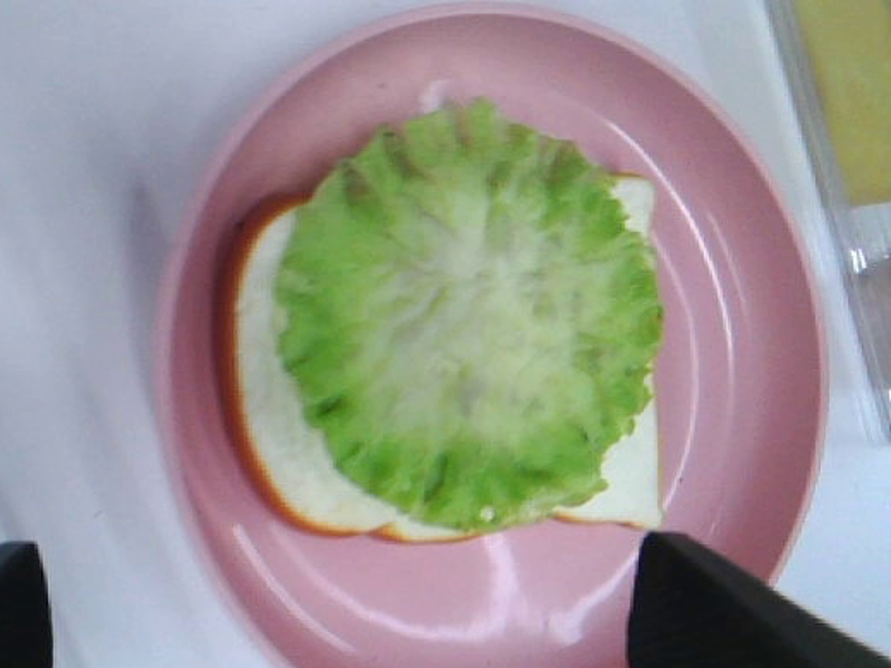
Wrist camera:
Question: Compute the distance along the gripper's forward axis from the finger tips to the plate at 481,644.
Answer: 11.2 cm forward.

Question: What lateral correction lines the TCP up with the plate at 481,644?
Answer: 4.6 cm to the right.

